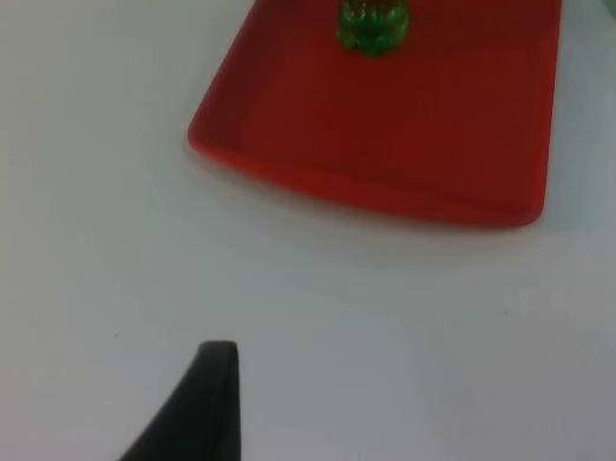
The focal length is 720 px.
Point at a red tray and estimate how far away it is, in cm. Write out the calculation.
Position in the image: (432, 130)
Opposite edges: (237, 37), (553, 80)
Apparent size = sqrt((553 - 237)^2 + (80 - 37)^2) = 319 px
True size: about 25.7 cm
Distance = focal length * true size / apparent size = 720 * 25.7 / 319 = 58.0 cm
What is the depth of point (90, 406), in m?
0.41
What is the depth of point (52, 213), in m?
0.50
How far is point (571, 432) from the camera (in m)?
0.41
